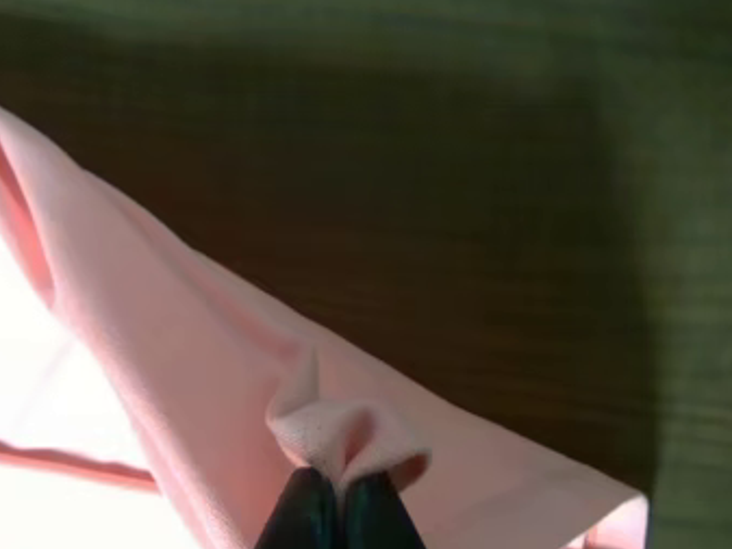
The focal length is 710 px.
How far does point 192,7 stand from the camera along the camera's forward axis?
23.7cm

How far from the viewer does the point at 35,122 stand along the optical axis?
0.823 feet

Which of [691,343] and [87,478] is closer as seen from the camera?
[691,343]

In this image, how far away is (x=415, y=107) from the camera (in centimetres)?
22.6

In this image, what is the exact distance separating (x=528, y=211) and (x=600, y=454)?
0.260 ft

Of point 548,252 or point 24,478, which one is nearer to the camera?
point 548,252

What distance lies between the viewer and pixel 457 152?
0.737 ft

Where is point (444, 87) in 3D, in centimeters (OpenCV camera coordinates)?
(2.5, -5.9, 22.4)

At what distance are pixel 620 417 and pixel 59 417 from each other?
0.628ft

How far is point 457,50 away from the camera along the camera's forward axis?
0.222m

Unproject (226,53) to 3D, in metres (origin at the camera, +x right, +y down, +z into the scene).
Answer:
(-0.047, -0.075, 0.236)

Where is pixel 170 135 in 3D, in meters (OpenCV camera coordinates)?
(-0.068, -0.048, 0.242)

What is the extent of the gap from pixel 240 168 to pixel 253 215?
17 mm

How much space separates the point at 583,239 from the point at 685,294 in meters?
0.034

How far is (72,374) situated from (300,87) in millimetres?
129

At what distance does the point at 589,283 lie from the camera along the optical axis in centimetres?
22.0

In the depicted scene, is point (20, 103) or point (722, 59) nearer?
point (722, 59)

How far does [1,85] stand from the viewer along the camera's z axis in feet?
0.827

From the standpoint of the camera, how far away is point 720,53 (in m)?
0.209

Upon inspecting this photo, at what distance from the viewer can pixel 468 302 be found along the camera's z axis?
0.228 m

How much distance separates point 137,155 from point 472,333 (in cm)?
13.0
